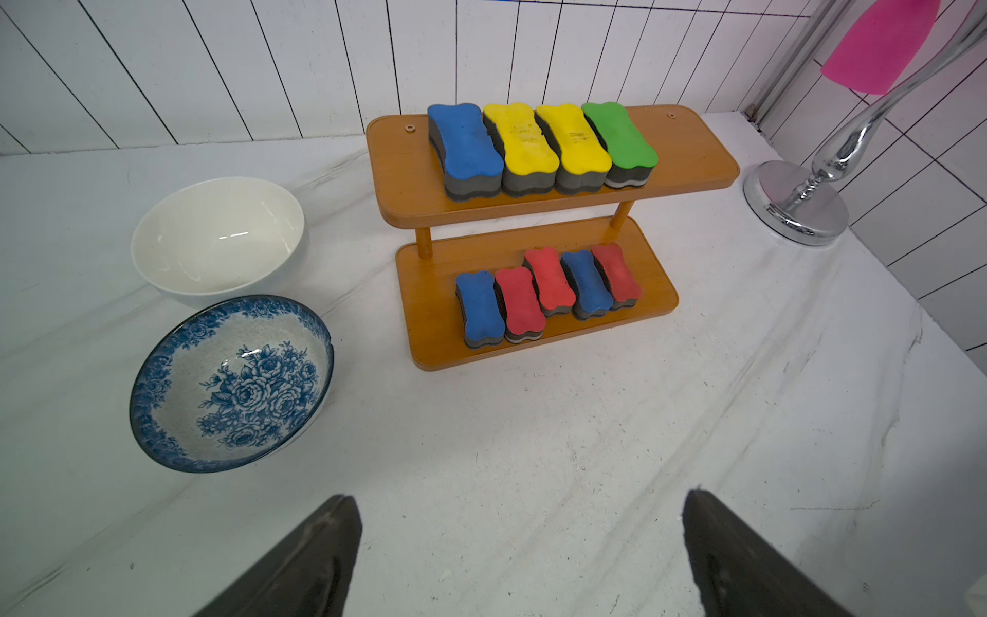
Operator: how wide would u say the blue eraser is
Robot: The blue eraser: about 3.7 cm.
Operator: What's nearer the camera in this picture, the orange-brown shelf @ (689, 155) or the blue eraser?
Robot: The blue eraser, by the look of it.
Operator: How far back from the lens is the blue-patterned bowl?
Robot: Roughly 27.0 cm from the viewpoint.
Operator: How long is the blue eraser in reality?
Robot: I'd guess 6.8 cm.
